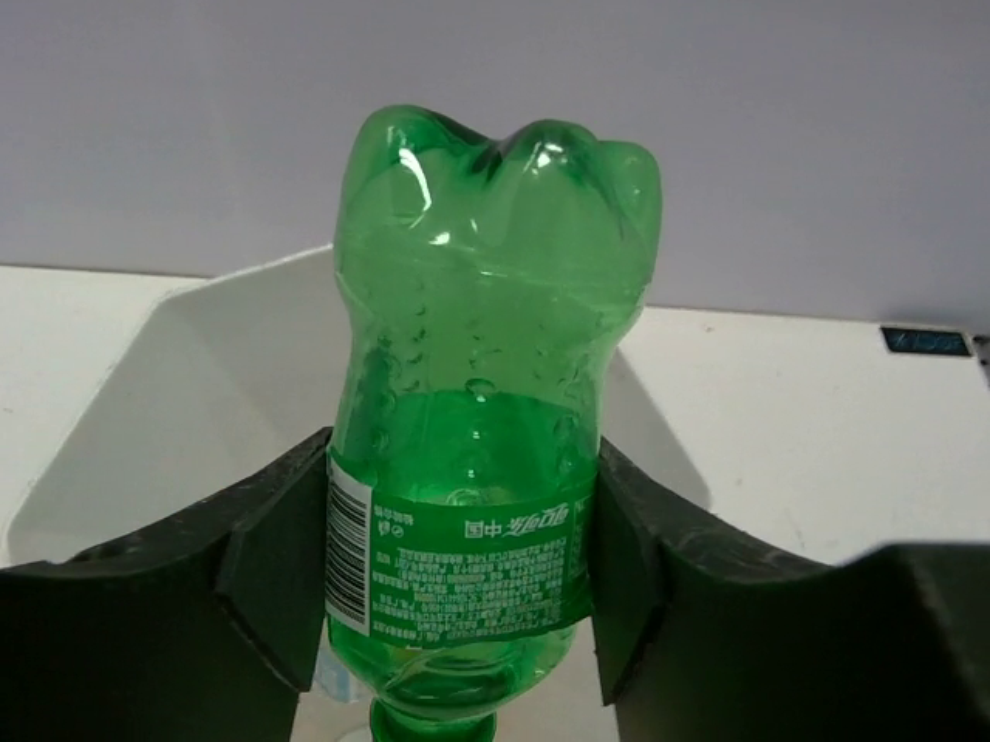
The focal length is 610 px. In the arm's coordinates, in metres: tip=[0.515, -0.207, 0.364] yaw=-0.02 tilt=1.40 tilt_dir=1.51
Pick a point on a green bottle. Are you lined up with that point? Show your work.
Green bottle: pixel (472, 466)
Spot straight below the gripper: (461, 445)
Gap right in the picture ≈ -0.004 m
Gap up in the picture ≈ -0.019 m
Picture right, in the arm's axes = (cos(yaw), sin(yaw)) = (cos(-0.02), sin(-0.02)) = (1.000, -0.020)
Picture up, in the arm's axes = (-sin(yaw), cos(yaw)) = (0.020, 1.000)
Move = gap right * picture right + gap up * picture up = -0.004 * (1.000, -0.020) + (-0.019) * (0.020, 1.000) = (-0.004, -0.019) m
New position = tip + move = (0.515, -0.207) + (-0.004, -0.019) = (0.511, -0.226) m
Length of the move = sqrt((-0.004)^2 + (-0.019)^2) = 0.019 m
Lined up (within 0.02 m)? 0.019 < 0.02, so yes
